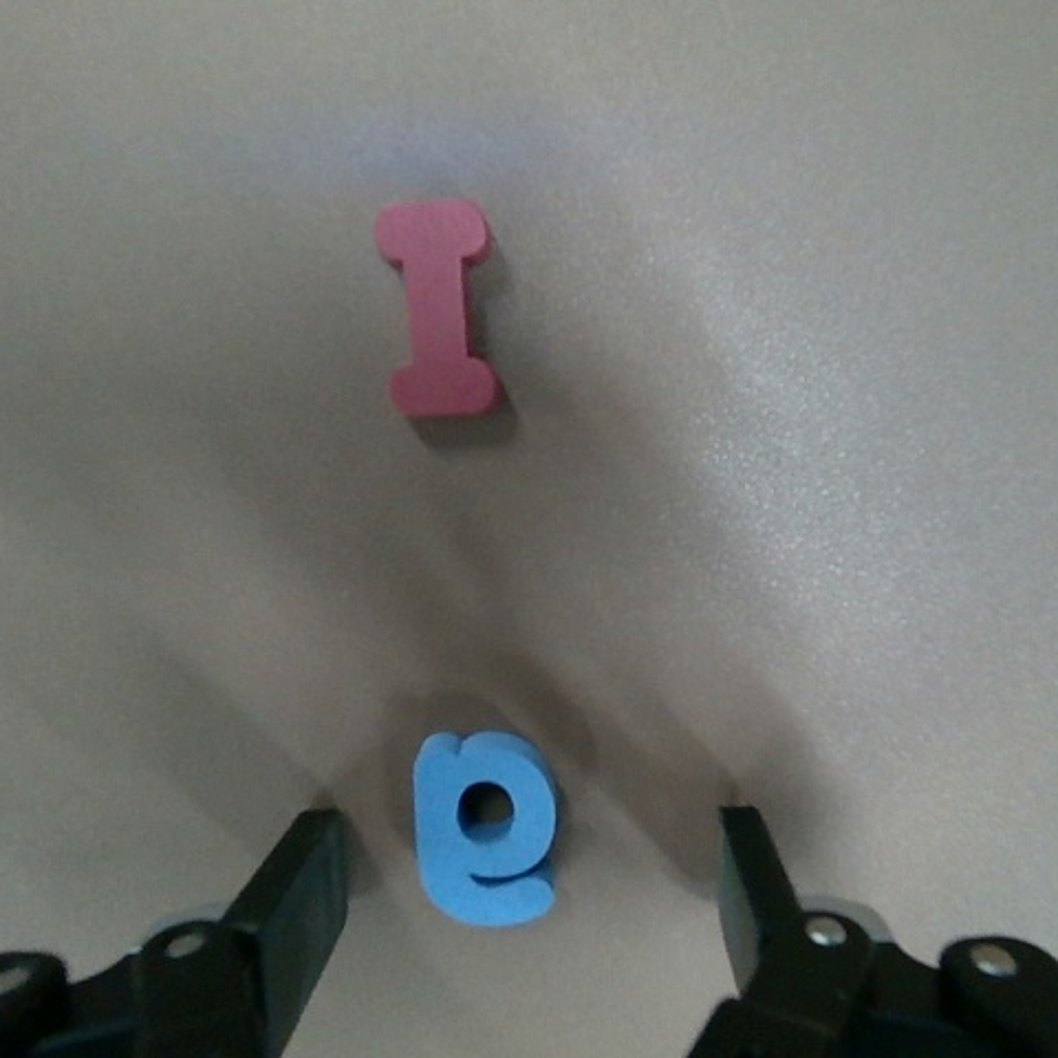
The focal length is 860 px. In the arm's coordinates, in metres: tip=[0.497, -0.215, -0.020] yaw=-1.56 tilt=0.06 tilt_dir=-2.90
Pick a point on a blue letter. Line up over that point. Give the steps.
Blue letter: at (486, 871)
Spot straight below the gripper: (531, 842)
Offset right in the image ≈ -0.007 m
Offset up in the image ≈ 0.007 m (measured in the arm's xy plane; from this camera angle, the point appears below the landing spot)
Image right, in the arm's axes = (cos(yaw), sin(yaw)) = (cos(-1.56), sin(-1.56)) = (0.011, -1.000)
Image up, in the arm's axes = (-sin(yaw), cos(yaw)) = (1.000, 0.011)
Move = offset right × image right + offset up × image up = -0.007 × (0.011, -1.000) + 0.007 × (1.000, 0.011) = (0.007, 0.007) m
Goal = tip + move = (0.497, -0.215) + (0.007, 0.007) = (0.504, -0.208) m
Length of the move = √(0.007² + 0.007²) = 0.010 m
Lined up already (within 0.02 m)? 0.010 < 0.02, so yes
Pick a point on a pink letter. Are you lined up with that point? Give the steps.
Pink letter: at (433, 241)
Spot straight below the gripper: (531, 842)
Offset right in the image ≈ -0.012 m
Offset up in the image ≈ 0.108 m
Image right, in the arm's axes = (cos(yaw), sin(yaw)) = (cos(-1.56), sin(-1.56)) = (0.011, -1.000)
Image up, in the arm's axes = (-sin(yaw), cos(yaw)) = (1.000, 0.011)
Move = offset right × image right + offset up × image up = -0.012 × (0.011, -1.000) + 0.108 × (1.000, 0.011) = (0.108, 0.013) m
Goal = tip + move = (0.497, -0.215) + (0.108, 0.013) = (0.605, -0.202) m
Length of the move = √(0.108² + 0.013²) = 0.109 m
Lined up (within 0.02 m)? 0.109 ≥ 0.02, so no
